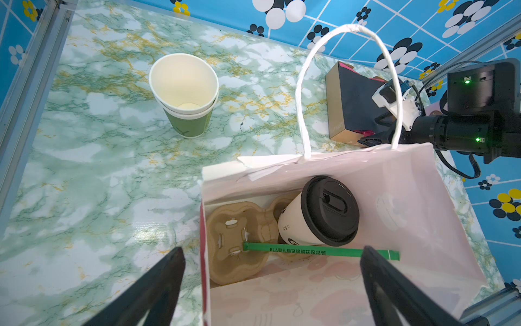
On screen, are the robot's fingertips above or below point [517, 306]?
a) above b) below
a)
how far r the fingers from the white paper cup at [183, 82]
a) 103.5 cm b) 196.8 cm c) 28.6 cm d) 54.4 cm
c)
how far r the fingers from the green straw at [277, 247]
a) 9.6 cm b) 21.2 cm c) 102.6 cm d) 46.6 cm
b)
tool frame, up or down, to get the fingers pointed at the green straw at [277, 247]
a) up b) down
b)
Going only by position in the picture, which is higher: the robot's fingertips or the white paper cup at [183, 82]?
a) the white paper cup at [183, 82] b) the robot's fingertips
a)
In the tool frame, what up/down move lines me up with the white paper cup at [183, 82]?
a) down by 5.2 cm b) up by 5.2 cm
b)
